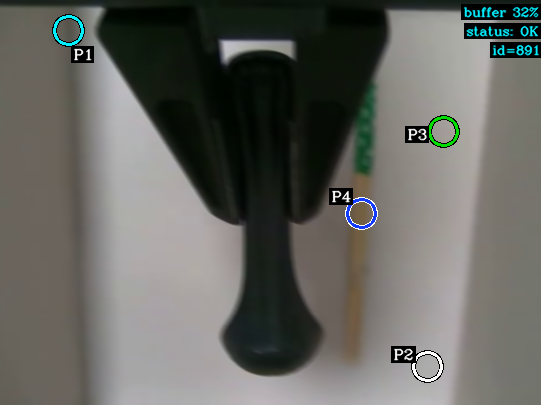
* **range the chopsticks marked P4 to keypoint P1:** 26.1 centimeters
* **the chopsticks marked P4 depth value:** 29.8 centimeters
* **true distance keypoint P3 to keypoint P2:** 19.5 centimeters
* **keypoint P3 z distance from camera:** 29.0 centimeters
